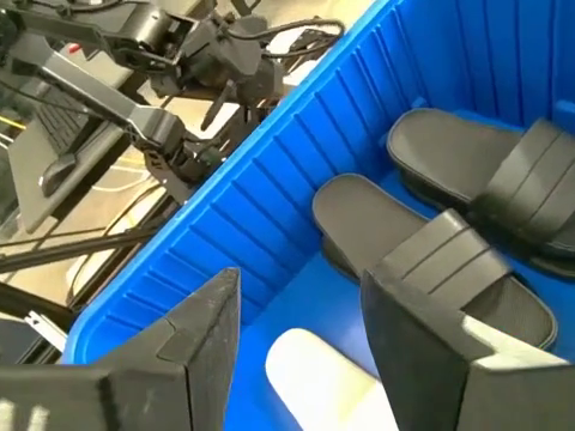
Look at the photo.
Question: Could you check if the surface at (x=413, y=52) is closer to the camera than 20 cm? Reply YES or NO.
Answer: NO

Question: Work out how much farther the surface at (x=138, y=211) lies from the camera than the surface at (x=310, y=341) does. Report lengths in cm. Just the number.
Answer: 37.7

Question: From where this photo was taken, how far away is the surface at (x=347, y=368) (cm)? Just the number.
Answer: 41.1

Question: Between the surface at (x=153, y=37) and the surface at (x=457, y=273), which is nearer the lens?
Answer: surface at (x=457, y=273)

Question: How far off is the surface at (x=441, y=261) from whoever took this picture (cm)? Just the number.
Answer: 33.6

